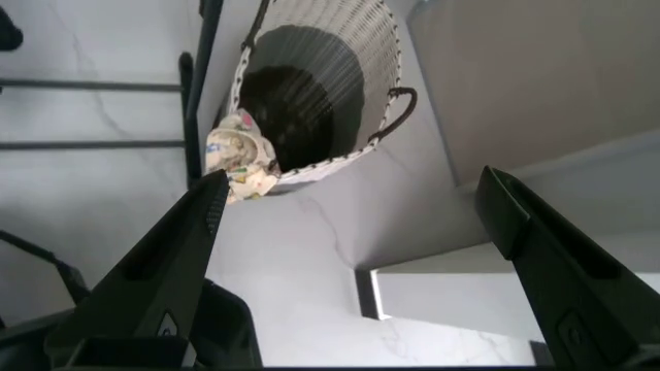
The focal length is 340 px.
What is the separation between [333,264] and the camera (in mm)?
1077

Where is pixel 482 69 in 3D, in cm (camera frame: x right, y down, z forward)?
(58.4, -44.0, 126.8)

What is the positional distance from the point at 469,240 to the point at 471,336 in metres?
0.37

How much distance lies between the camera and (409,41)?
1.48m

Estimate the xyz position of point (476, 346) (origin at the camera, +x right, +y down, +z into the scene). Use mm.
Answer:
(578, 630, 1295)

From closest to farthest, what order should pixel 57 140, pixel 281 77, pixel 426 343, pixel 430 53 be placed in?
pixel 57 140
pixel 281 77
pixel 426 343
pixel 430 53

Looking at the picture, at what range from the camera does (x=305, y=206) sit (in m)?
1.07

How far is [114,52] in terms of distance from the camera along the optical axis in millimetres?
884

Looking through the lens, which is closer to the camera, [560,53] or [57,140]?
[57,140]

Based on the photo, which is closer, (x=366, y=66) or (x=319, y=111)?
(x=366, y=66)

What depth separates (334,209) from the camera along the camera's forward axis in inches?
43.95

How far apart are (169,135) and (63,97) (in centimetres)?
25.0

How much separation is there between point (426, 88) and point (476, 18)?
0.32m

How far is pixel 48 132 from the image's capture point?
2.567 feet

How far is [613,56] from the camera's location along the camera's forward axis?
0.96 m

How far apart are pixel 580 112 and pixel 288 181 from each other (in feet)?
3.20

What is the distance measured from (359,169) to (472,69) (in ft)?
1.98

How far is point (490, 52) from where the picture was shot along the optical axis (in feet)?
4.06

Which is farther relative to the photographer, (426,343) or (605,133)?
(426,343)

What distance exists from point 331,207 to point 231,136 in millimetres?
660

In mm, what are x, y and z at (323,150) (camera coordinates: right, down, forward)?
(-15, -104, 1023)

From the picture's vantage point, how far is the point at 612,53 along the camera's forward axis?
959 mm

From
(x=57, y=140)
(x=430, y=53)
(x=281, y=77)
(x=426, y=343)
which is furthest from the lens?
(x=430, y=53)
